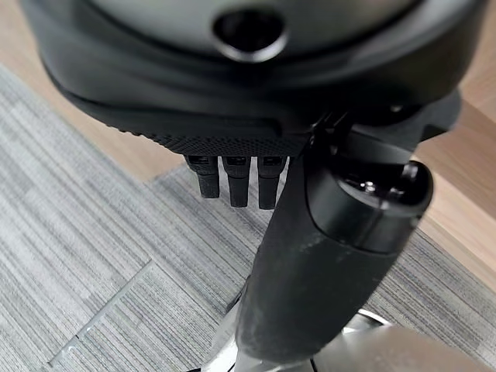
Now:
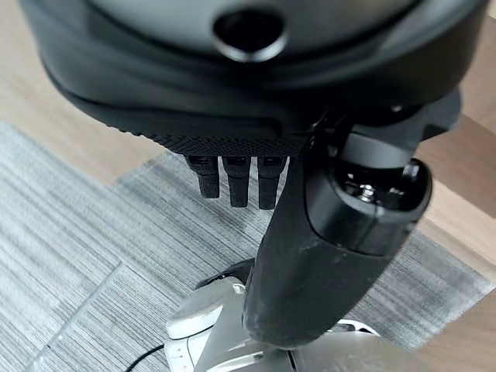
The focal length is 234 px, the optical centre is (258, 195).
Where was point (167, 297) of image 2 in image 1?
[193, 300]
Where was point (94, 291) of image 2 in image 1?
[123, 286]
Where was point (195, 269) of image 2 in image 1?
[222, 274]
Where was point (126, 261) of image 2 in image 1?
[156, 259]
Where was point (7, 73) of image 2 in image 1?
hidden
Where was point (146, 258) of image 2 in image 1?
[175, 258]
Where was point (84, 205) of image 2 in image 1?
[119, 199]
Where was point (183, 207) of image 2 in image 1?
[215, 210]
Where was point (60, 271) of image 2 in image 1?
[93, 263]
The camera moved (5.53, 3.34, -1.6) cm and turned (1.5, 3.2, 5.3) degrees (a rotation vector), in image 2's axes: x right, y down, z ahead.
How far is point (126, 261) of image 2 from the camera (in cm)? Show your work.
Same point in image 1: (156, 259)
Lens distortion: small
Corrected for the turn = (156, 259) rotated by (-1.5, -3.2, -5.3) degrees = (146, 277)
Shift in x = 146 − 126 = 20 px
Pixels from centre = 146 − 258 = -112 px
Depth = (focal length × move right − pixels from centre × move ahead) ÷ shift = (234 × 5.53 − (-112) × (-1.6)) ÷ 20 = (1294.02 − 179.2) ÷ 20 = 1114.82 ÷ 20 = 55.7 cm
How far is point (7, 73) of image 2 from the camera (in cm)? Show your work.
Same point in image 1: hidden, so can't triangulate
Depth by eye ≈ 28.2 cm
